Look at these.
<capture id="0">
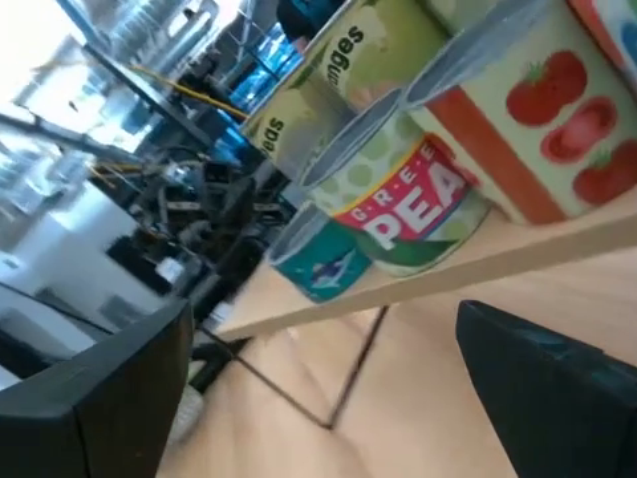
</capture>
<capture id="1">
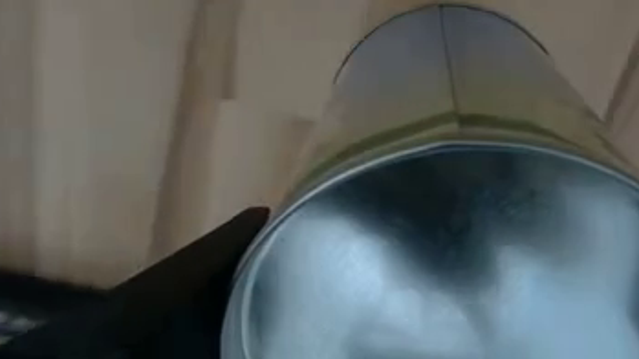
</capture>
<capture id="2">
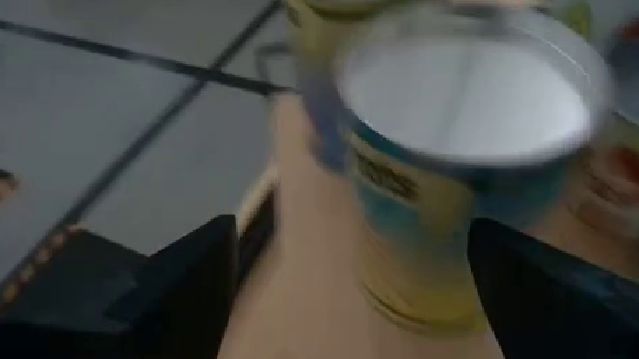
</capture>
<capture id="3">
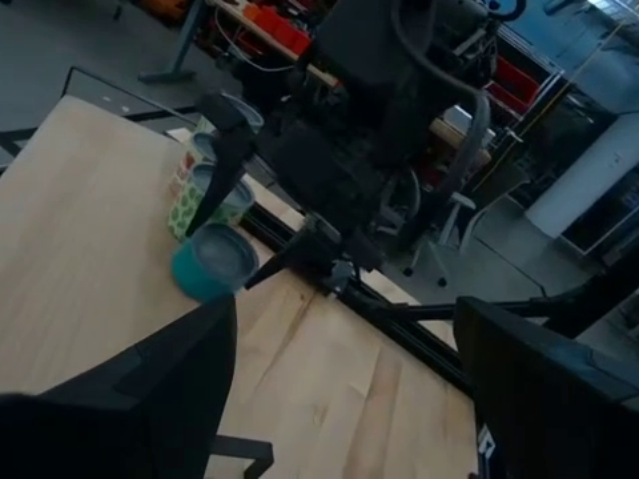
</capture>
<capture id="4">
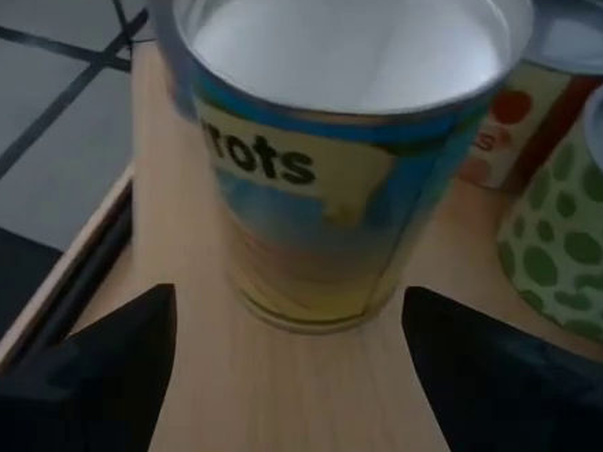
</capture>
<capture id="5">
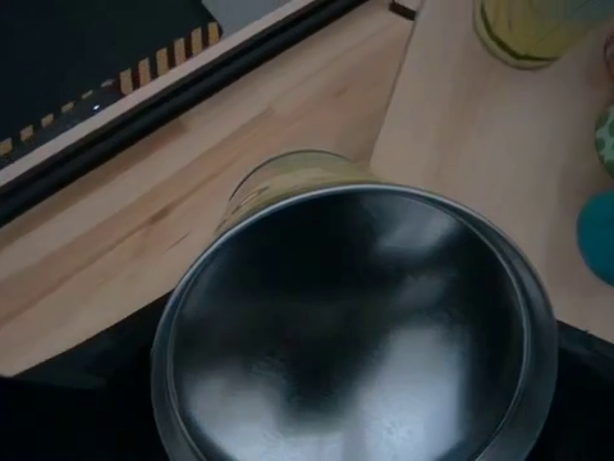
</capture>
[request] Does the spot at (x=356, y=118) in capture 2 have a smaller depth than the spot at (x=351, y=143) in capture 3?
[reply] Yes.
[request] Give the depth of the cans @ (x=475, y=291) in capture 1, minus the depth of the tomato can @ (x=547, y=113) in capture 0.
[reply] -0.04 meters.
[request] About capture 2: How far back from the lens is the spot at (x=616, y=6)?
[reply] 0.17 meters.
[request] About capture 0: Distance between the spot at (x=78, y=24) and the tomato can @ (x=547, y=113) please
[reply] 4.50 meters.
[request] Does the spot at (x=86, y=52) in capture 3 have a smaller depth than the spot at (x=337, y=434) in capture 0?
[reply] No.
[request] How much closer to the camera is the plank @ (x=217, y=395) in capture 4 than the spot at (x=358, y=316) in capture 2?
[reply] 0.04 meters.
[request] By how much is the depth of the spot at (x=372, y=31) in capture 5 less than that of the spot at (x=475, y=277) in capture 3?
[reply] 3.08 meters.
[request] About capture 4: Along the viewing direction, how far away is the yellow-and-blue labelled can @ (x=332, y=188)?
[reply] 0.09 meters.
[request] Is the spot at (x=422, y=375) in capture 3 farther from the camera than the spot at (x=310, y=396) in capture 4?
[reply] Yes.
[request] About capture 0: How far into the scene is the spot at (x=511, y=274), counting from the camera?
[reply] 0.16 meters.
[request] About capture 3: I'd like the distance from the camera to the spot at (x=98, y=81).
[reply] 2.81 meters.
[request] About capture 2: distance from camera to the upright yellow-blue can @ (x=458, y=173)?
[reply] 0.11 meters.
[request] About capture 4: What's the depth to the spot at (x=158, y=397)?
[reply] 0.09 meters.
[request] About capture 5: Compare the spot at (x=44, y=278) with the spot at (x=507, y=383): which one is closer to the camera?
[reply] The spot at (x=507, y=383).
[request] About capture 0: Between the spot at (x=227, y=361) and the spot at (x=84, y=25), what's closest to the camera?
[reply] The spot at (x=227, y=361).
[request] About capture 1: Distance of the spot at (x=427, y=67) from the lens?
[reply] 0.10 meters.
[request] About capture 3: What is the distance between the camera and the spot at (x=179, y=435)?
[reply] 0.07 meters.
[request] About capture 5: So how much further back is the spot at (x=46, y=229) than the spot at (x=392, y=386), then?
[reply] 0.26 meters.
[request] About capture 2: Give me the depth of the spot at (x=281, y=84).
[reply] 1.88 meters.
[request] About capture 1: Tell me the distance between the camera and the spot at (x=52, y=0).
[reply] 0.22 meters.
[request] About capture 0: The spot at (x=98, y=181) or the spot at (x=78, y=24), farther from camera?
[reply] The spot at (x=98, y=181).
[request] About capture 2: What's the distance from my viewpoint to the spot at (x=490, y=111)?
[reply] 0.11 meters.
